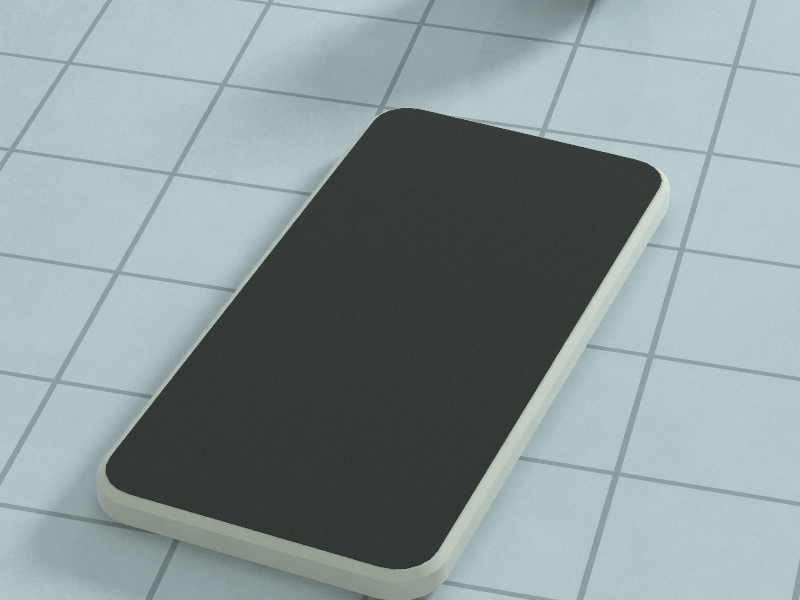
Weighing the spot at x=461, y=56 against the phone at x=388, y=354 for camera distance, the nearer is the phone at x=388, y=354.
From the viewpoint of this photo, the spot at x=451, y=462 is 56.2 cm away.
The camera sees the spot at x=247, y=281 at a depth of 61.2 cm.
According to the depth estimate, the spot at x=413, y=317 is 60.1 cm from the camera.
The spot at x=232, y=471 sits 55.9 cm from the camera.
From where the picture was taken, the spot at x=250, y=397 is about 57.8 cm away.
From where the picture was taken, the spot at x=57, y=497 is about 56.5 cm away.
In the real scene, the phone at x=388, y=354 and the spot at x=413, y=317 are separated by 1.4 cm, point to point.
